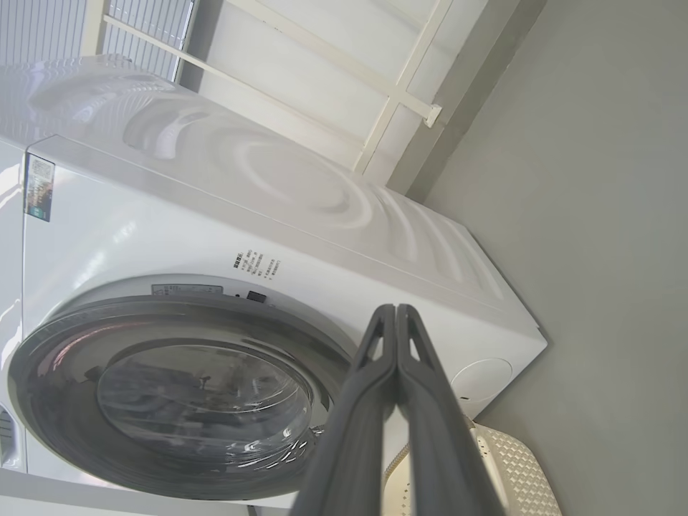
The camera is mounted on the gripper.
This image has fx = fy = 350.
How far back from the spot at pixel [314, 346] is the spot at pixel [270, 147] along the optical axis? In inches, please. Answer in JSON.
Answer:
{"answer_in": 7.8}
How far back from the spot at pixel [679, 320] is the spot at pixel [529, 267] along the optical axis? In inches, please. Answer in JSON.
Answer:
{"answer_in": 10.1}
How far back from the spot at pixel [344, 276] is the spot at pixel [359, 224] along the optical axis? In inches, please. Answer in JSON.
Answer:
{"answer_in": 4.3}
what depth is the spot at pixel [370, 37] at
In inches, please. Answer in JSON.
Answer:
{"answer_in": 39.8}
How much is the distance from the spot at pixel [529, 267] to the spot at pixel [359, 224]? In inches, please. Answer in JSON.
Answer:
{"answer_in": 13.2}
